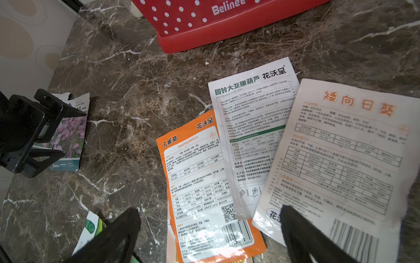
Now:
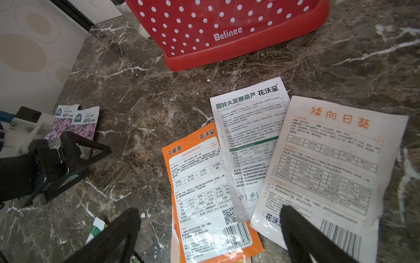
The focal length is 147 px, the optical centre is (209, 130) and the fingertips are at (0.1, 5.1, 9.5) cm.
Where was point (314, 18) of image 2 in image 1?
out of view
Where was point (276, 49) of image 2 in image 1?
[283, 25]
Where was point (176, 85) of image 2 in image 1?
[171, 70]
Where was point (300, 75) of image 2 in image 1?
[311, 55]
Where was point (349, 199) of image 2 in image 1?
[366, 197]
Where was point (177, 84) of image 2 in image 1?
[172, 69]
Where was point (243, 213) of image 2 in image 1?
[245, 210]
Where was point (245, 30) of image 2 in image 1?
[249, 1]
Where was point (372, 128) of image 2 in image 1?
[397, 116]
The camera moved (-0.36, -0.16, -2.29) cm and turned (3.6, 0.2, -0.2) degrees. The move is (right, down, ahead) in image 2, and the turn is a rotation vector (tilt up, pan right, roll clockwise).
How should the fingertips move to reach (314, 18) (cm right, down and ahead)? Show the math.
Same point in image 1: out of view, so can't triangulate
Depth by eye ≈ 20.0 cm
Right of the camera ≈ 14.4 cm
Down from the camera ≈ -14.2 cm
From the fingertips = (right, down, depth) - fingertips = (14.4, -14.2, 20.0) - (0.1, 5.1, 9.5) = (14.3, -19.3, 10.5) cm
Is that point where the fingertips would close? no
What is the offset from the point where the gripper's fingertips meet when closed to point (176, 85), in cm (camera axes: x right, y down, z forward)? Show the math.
Same point in image 1: (171, 70)
Lens distortion: small
With the camera's turn undone = (171, 70) rotated by (-3.6, -0.2, 0.2) degrees = (172, 80)
Disparity in y = 80 - 85 = -5 px, too small to triangulate
Depth by eye ≈ 30.5 cm
Right of the camera ≈ -6.7 cm
Down from the camera ≈ -8.7 cm
From the fingertips = (right, down, depth) - fingertips = (-6.7, -8.7, 30.5) - (0.1, 5.1, 9.5) = (-6.8, -13.8, 21.0) cm
Is that point where the fingertips would close? no
